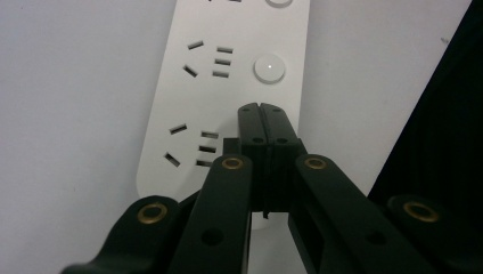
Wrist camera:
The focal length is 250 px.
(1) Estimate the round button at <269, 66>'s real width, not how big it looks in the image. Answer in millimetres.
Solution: about 15 millimetres
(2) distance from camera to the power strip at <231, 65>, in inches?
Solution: about 4.8 inches
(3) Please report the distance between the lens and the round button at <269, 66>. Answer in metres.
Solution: about 0.120 metres
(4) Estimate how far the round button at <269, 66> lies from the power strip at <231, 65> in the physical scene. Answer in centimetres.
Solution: about 1.8 centimetres
